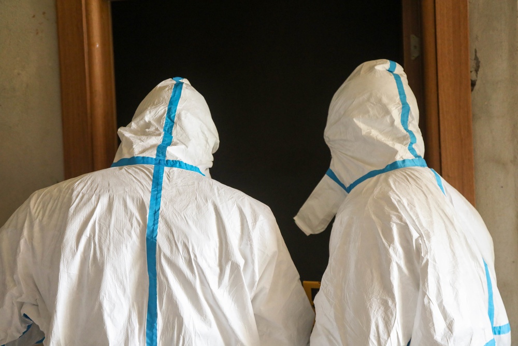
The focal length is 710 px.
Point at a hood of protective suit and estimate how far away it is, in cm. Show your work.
Pixel: (364, 137)
Edges: (308, 234), (402, 67)
Apparent size = √((402 − 308)² + (234 − 67)²) = 192 px
True size ≈ 44.0 cm
Distance = focal length × true size ÷ apparent size = 710 × 44.0 ÷ 192 = 162.7 cm
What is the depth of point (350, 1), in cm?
206.5
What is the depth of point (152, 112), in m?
1.640
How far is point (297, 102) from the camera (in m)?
2.137
